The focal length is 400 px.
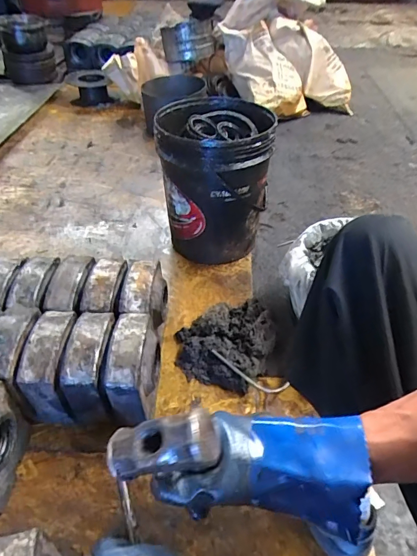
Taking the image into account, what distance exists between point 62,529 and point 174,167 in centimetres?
77.2

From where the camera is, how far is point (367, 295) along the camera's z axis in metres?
0.481

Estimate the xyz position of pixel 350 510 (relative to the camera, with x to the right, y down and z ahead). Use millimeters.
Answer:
(131, 214, 367)

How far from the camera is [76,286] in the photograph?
2.712 ft

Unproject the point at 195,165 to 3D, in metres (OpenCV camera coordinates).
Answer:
(-0.031, -0.270, 0.945)

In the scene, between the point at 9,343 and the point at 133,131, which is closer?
the point at 9,343

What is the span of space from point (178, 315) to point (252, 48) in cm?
190.7

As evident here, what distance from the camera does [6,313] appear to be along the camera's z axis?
2.587ft

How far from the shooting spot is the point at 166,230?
1295mm

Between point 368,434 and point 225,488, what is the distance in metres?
0.149

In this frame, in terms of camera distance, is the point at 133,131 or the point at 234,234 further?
the point at 133,131

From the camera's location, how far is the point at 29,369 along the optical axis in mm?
692

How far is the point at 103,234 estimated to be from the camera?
1.273 meters

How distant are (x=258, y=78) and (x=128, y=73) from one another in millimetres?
856

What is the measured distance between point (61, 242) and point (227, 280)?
0.551 metres

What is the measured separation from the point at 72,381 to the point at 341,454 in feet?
1.558

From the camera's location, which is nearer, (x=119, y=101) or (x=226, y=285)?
(x=226, y=285)

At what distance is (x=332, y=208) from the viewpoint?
1424 millimetres

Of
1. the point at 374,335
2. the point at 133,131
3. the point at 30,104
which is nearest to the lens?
the point at 374,335

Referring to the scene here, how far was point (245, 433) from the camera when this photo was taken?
0.403 meters

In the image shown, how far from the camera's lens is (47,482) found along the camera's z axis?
73.2 cm

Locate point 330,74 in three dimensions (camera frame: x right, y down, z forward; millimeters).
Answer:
(686, -1143, 2202)

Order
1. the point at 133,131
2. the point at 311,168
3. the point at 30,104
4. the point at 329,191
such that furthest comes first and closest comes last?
the point at 30,104 → the point at 133,131 → the point at 311,168 → the point at 329,191
